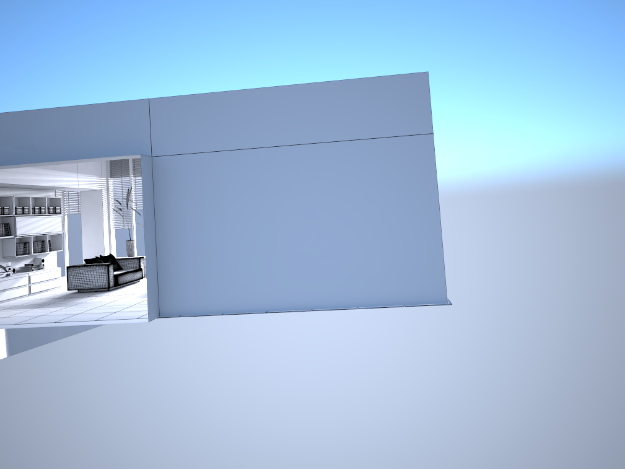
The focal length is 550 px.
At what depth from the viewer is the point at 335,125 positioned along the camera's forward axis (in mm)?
7273

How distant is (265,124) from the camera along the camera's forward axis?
739 cm

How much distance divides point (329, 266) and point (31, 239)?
7.51 metres

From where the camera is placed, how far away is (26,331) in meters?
18.9

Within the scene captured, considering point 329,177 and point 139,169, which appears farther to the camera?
point 139,169

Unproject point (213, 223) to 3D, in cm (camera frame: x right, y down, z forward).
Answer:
(-137, -15, 755)

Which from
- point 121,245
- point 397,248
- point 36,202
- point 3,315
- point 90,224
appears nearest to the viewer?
point 397,248

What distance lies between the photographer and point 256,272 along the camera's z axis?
7.51 metres

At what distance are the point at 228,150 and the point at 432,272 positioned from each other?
319cm

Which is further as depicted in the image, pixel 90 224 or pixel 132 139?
pixel 90 224

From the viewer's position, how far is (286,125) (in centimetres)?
736

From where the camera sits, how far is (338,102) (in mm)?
7253

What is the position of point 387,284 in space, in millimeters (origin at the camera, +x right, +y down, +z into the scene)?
(986, 646, 7300)

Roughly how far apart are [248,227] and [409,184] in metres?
2.25

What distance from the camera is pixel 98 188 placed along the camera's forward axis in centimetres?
1377

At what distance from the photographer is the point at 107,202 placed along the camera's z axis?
46.7ft

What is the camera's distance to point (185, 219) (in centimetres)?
759

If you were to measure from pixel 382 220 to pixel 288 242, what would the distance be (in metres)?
1.30

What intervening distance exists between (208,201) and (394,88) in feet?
9.75

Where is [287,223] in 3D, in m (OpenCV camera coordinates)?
(-0.34, -0.14, 7.42)

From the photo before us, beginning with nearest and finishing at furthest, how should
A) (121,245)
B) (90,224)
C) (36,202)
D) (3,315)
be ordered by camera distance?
(3,315) < (36,202) < (90,224) < (121,245)

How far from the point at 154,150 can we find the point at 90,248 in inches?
295
